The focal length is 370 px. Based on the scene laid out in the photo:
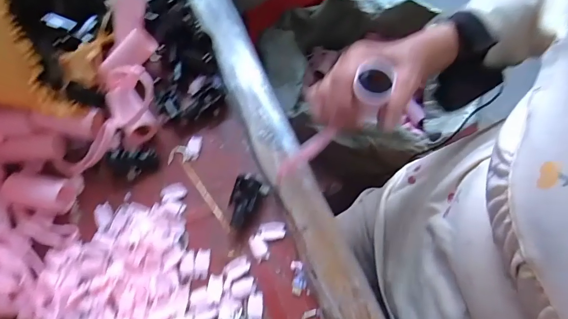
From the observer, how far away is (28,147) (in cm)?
39.3

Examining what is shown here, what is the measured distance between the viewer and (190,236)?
37.7 centimetres

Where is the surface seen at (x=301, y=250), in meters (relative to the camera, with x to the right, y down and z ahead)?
(0.016, 0.087, 0.354)

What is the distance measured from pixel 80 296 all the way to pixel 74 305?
0.013 m

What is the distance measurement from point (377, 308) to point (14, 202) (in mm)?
371

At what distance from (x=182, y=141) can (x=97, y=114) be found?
0.303 ft

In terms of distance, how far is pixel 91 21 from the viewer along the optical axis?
44.8 cm

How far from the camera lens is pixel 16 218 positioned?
0.379m

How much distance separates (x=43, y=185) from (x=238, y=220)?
0.204m

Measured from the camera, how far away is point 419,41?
1.110 ft

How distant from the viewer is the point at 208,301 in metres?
0.341

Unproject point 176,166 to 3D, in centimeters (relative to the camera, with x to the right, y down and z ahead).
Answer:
(-11.6, 0.8, 39.9)

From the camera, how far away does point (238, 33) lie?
17.29 inches

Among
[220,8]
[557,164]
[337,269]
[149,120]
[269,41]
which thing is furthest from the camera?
[269,41]

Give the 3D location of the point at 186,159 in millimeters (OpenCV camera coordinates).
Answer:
(-106, 0, 400)

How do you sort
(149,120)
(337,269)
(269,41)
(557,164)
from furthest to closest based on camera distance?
(269,41) > (149,120) > (337,269) > (557,164)

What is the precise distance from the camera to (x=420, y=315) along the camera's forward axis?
34.7 cm

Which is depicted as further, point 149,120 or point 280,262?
point 149,120

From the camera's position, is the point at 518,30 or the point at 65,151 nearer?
the point at 518,30

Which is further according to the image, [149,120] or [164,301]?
[149,120]

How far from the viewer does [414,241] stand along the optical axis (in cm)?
36.6

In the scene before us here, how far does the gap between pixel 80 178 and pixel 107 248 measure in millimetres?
88

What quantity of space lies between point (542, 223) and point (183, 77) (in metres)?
0.370
